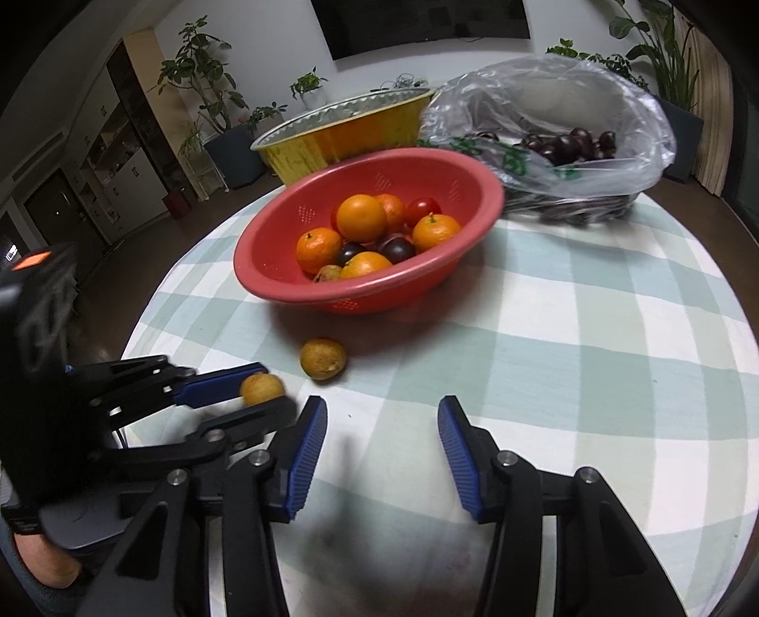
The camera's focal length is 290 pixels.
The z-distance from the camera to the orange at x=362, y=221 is twenty centimetres.
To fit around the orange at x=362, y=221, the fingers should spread four centimetres.
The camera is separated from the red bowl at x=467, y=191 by nineteen centimetres.
